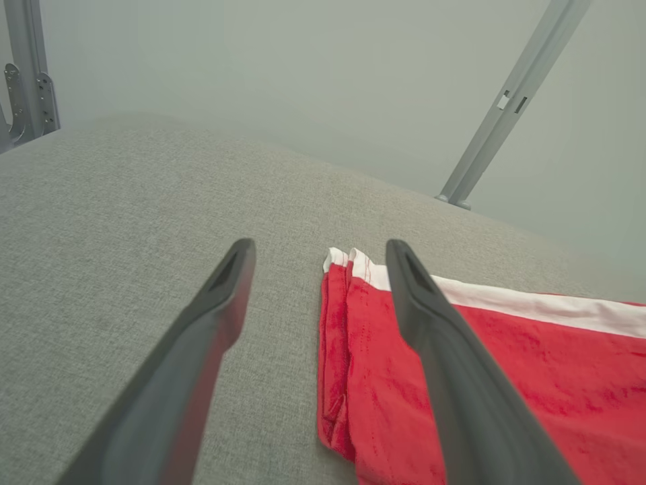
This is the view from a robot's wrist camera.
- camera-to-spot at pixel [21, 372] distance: 5.9 inches
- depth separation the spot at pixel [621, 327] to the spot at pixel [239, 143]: 4.1 inches
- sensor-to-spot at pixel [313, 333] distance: 8.6 inches
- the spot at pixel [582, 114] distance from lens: 24.5 inches
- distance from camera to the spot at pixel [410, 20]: 21.2 inches
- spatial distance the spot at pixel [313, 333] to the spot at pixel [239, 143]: 10.6 inches
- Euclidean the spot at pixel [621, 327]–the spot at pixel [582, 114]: 20.4 inches
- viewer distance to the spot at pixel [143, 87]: 24.8 inches
